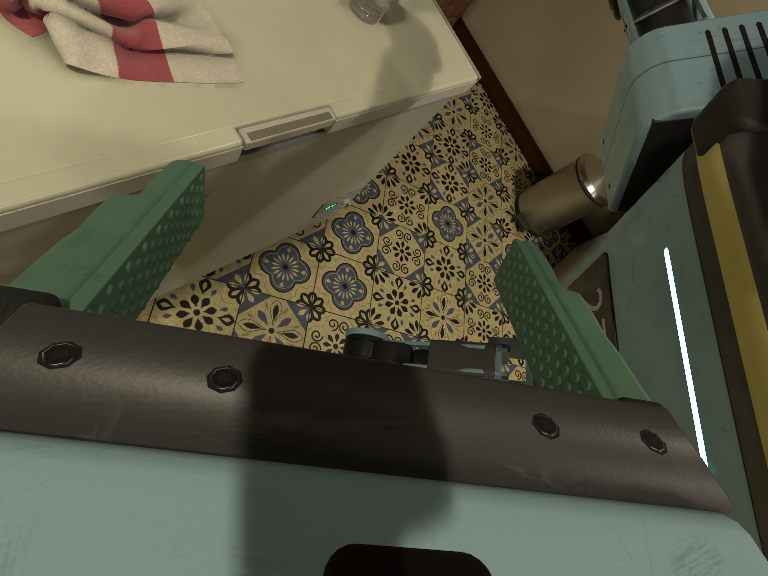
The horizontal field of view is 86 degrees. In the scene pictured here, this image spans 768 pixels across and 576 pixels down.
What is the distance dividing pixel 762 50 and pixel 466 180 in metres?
1.59

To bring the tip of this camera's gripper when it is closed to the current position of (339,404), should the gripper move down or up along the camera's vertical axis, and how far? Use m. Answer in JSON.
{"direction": "down", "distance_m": 0.039}

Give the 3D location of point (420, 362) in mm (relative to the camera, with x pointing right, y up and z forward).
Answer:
(72, -146, 812)

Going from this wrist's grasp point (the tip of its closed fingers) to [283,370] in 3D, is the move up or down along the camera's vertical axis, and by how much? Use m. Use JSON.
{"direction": "down", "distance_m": 0.034}

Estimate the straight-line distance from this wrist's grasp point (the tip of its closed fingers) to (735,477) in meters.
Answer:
0.26

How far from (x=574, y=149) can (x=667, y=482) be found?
2257 millimetres

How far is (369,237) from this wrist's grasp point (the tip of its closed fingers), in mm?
1368

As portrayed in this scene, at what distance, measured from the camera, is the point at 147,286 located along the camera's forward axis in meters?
0.10

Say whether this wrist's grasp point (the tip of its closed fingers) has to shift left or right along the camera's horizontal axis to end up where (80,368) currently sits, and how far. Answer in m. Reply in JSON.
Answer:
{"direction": "left", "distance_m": 0.032}

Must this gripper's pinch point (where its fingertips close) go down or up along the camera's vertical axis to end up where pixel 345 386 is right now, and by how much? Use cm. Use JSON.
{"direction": "down", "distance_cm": 3.7}

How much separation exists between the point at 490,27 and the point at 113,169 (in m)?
2.12

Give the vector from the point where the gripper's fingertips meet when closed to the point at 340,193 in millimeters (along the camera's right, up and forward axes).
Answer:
(-116, 246, 1019)

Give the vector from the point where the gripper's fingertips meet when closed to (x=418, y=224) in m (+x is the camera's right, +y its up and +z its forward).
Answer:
(0.145, 0.232, 1.504)

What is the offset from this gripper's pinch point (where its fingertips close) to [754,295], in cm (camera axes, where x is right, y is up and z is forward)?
(21.8, -2.6, 8.4)

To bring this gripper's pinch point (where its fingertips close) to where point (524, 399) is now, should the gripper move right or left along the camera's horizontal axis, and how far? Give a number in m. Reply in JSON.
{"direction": "right", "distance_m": 0.031}

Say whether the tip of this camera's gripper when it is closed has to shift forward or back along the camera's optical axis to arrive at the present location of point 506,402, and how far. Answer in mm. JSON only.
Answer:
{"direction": "back", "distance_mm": 82}

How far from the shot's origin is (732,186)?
26.0cm

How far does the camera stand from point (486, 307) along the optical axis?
1721mm

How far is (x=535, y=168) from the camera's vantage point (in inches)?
85.89

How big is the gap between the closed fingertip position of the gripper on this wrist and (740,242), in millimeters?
242
